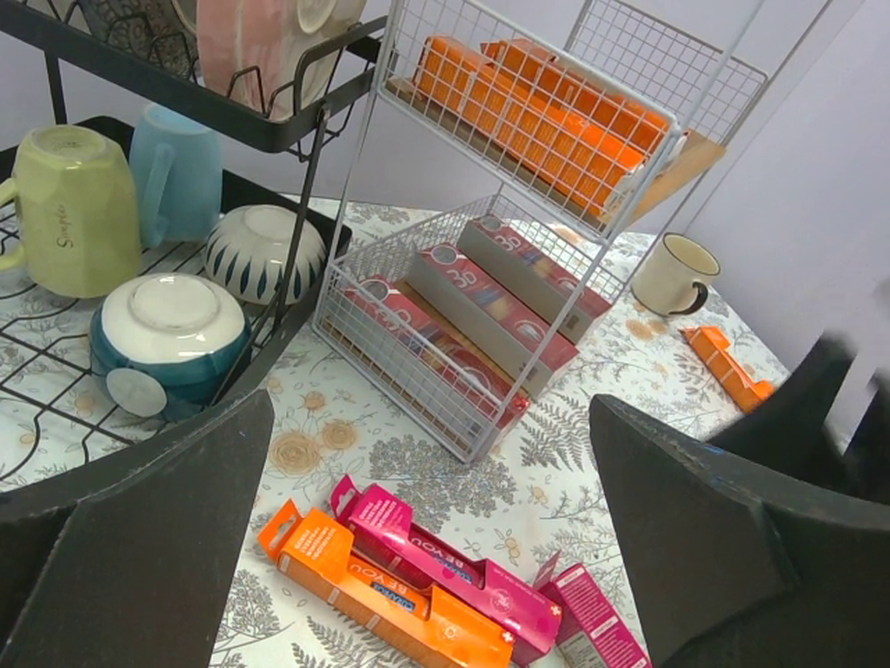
Does moving the wooden board at (x=700, y=156) to the image centre require decreasing its x-coordinate? Answer in JSON.
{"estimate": "yes"}
Suppose a robot drags the wooden board at (x=700, y=156) a little to the right. Relative to the image, is that away from the centre or toward the centre? Answer in JSON.
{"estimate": "away from the centre"}
